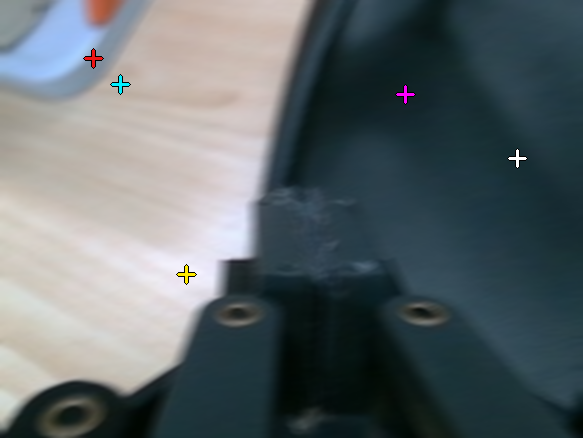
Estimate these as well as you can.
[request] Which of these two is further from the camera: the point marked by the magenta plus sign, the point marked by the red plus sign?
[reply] the point marked by the red plus sign
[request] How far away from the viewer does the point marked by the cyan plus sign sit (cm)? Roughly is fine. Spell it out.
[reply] twenty centimetres
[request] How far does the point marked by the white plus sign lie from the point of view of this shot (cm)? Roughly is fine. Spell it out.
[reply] fifteen centimetres
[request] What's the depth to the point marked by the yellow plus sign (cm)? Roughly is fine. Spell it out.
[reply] seventeen centimetres
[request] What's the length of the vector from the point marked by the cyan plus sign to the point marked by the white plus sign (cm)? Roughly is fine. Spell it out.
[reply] fifteen centimetres
